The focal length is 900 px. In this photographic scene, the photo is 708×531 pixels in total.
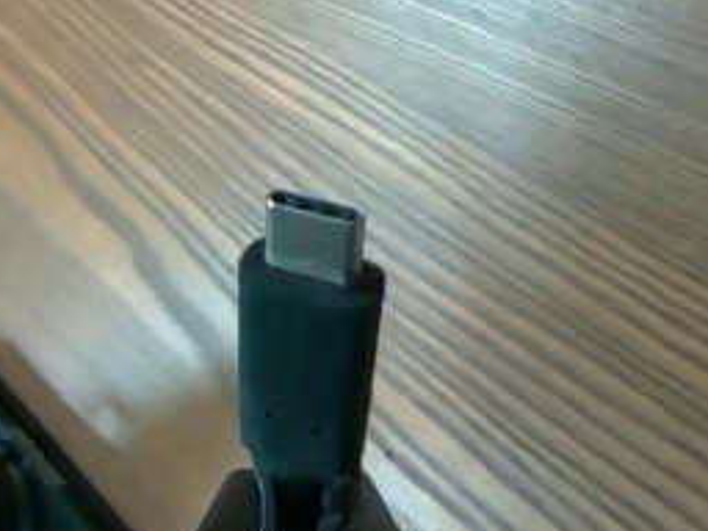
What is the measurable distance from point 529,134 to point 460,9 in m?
0.059

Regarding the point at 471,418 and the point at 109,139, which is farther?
the point at 109,139

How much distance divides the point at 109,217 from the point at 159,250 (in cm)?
4.0

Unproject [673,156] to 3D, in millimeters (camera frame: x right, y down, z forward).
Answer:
(106, -37, 302)

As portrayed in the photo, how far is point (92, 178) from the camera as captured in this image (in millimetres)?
454

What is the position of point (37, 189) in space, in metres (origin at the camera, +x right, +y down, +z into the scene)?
(-0.173, -0.042, 0.478)

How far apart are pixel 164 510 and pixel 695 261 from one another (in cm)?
25.4

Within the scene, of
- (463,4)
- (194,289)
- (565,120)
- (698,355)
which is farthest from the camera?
(194,289)

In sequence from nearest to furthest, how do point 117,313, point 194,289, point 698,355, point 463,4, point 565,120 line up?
point 698,355 → point 565,120 → point 463,4 → point 194,289 → point 117,313

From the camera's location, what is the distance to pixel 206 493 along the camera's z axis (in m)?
0.401

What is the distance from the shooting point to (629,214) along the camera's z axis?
1.012 feet

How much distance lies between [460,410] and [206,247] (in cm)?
14.2

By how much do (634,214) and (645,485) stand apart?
8.8cm

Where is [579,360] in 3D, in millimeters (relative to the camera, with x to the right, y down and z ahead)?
(76, 32, 316)

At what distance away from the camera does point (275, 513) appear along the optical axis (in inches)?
3.31

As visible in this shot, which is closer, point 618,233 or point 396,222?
point 618,233

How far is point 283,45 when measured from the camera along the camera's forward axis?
0.393 meters

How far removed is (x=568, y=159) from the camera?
1.052ft

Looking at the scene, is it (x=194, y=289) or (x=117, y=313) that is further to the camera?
(x=117, y=313)

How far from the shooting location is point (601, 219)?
1.029 ft

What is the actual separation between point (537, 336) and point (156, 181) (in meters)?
0.203

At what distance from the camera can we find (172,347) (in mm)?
417

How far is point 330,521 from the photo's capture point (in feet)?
0.276
